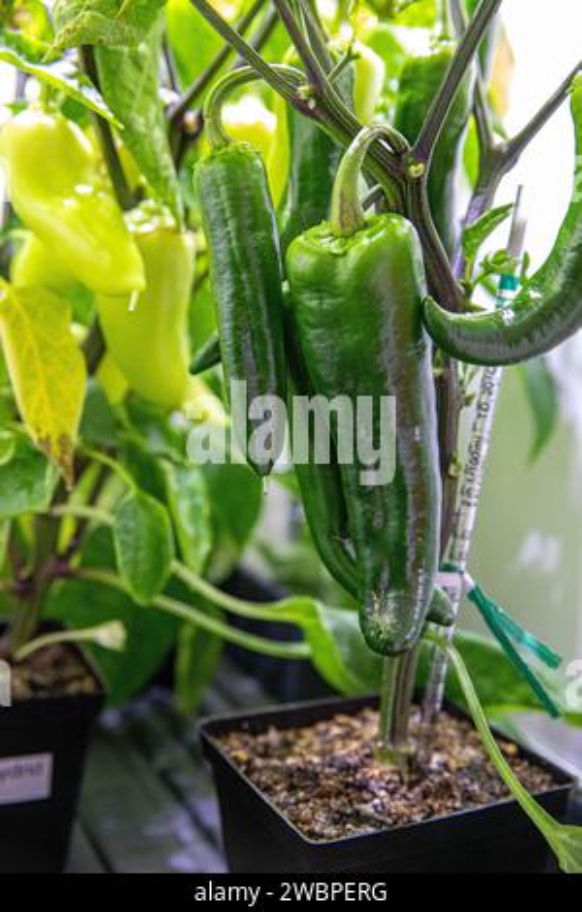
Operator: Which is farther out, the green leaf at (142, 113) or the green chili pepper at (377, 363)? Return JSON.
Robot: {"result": "green leaf"}
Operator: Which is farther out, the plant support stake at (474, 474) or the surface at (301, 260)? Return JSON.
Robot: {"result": "plant support stake at (474, 474)"}
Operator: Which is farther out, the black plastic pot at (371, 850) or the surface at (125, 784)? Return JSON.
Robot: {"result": "surface at (125, 784)"}
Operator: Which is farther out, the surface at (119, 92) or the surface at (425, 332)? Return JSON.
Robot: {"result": "surface at (119, 92)"}
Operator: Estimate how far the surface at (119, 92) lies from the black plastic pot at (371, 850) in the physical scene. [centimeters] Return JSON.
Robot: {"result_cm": 28}
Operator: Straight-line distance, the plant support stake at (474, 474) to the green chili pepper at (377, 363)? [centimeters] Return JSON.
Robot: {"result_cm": 10}
